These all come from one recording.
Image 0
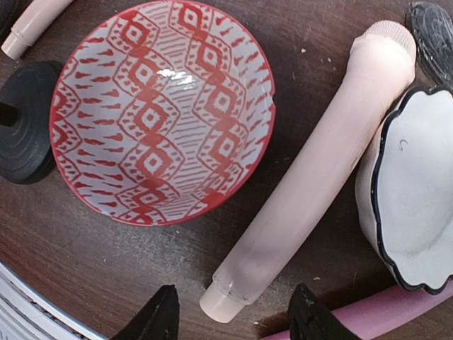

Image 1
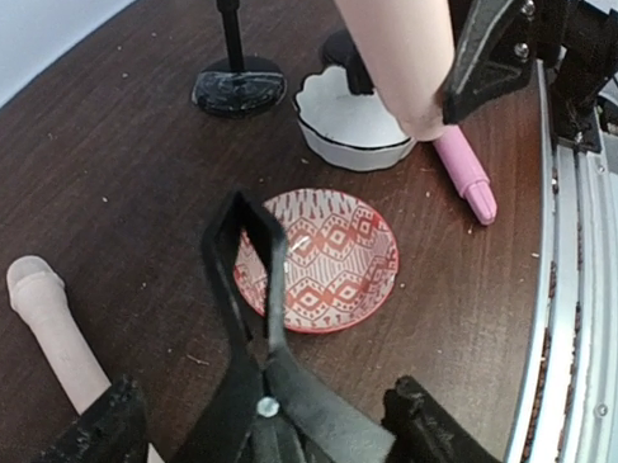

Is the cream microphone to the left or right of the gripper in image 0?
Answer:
Right
